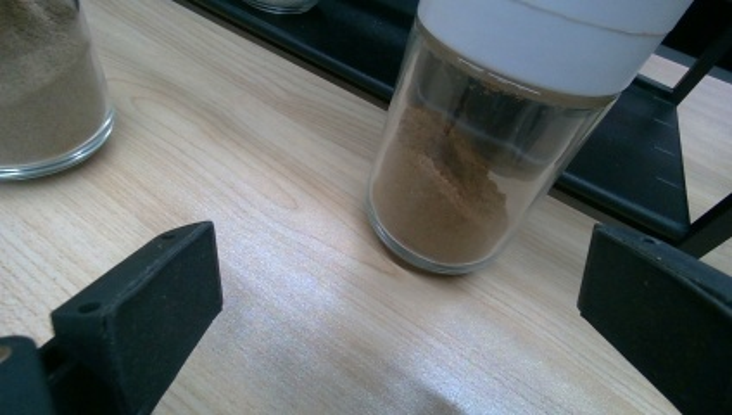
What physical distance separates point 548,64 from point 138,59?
8.44 inches

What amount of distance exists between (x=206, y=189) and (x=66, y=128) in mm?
50

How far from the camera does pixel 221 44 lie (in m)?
0.237

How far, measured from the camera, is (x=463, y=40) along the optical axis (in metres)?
0.085

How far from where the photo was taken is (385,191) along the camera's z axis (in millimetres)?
134

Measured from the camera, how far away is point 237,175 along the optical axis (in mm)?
161

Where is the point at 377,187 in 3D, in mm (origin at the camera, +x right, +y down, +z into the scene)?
(4, -7, 140)

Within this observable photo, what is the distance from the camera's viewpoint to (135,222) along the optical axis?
135mm

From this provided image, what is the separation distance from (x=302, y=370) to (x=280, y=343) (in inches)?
0.43

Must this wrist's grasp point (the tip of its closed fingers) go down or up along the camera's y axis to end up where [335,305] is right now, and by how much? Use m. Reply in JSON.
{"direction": "down", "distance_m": 0.027}

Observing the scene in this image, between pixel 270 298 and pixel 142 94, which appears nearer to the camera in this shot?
pixel 270 298

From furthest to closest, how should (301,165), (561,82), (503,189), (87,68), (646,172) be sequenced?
(646,172), (301,165), (87,68), (503,189), (561,82)

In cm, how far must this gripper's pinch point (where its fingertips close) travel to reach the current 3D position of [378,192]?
2.9

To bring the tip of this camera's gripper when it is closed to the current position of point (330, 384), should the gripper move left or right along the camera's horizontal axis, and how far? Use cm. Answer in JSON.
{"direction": "left", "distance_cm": 1.9}

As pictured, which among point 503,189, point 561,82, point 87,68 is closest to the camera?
point 561,82

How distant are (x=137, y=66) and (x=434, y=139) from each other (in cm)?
18.1

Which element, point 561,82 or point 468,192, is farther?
point 468,192

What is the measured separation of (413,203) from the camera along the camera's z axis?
0.125 m

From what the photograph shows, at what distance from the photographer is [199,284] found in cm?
8.0

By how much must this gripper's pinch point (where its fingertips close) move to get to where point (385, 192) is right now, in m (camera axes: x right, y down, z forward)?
(-0.001, -0.012, 0.022)

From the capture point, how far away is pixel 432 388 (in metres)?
0.116

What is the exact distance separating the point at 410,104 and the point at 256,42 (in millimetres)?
182

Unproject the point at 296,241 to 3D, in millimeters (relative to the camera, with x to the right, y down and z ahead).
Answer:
(-26, 13, 144)

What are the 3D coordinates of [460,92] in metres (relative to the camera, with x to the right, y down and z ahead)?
(0.024, -0.029, 0.094)

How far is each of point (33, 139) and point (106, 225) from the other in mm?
36

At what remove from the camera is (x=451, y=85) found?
0.094 meters

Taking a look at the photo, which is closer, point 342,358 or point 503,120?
point 503,120
